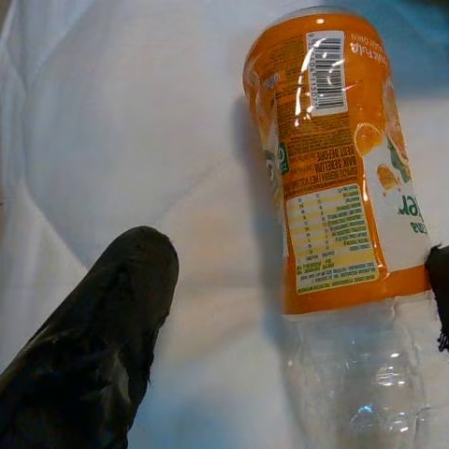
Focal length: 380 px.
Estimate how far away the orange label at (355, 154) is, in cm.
12.7
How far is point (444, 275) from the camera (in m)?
0.09
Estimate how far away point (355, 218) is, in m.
0.11
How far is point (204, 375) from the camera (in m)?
0.13
